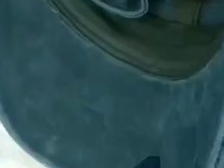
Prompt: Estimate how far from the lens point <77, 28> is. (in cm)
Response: Depth: 17.7 cm.

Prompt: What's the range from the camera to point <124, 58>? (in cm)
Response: The camera is 16.7 cm from point <124, 58>.

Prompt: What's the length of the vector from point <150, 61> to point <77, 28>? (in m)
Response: Straight line: 0.043 m.

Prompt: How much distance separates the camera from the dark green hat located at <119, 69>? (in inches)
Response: Roughly 6.7 in.

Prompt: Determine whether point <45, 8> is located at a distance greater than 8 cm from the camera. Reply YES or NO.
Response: YES

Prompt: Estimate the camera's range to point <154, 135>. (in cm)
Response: It's about 15.6 cm away.

